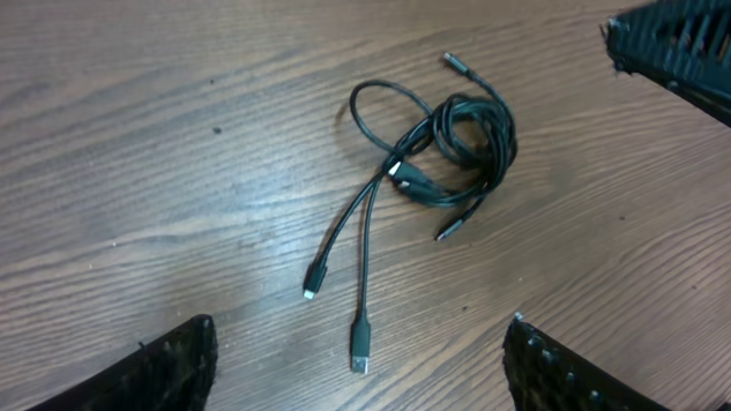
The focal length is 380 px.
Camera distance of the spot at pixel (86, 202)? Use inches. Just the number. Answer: 10.1
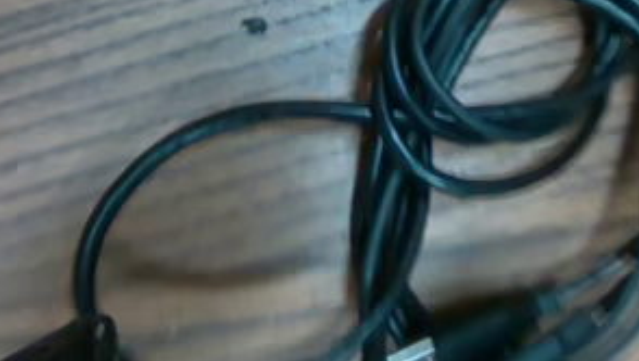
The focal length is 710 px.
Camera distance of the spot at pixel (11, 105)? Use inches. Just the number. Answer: 7.4
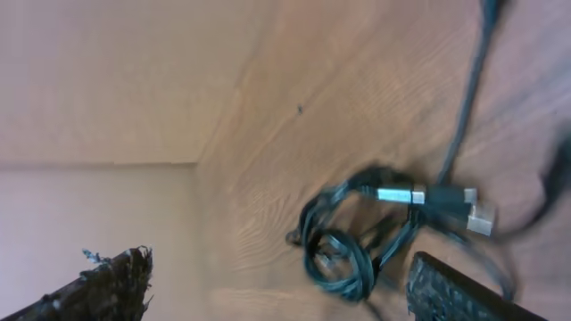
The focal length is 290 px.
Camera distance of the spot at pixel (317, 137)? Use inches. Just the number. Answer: 13.0
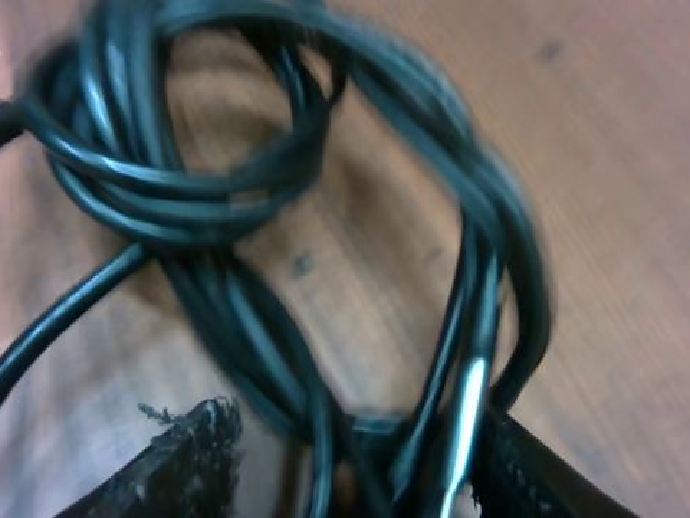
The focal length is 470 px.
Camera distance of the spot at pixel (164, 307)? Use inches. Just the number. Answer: 4.5
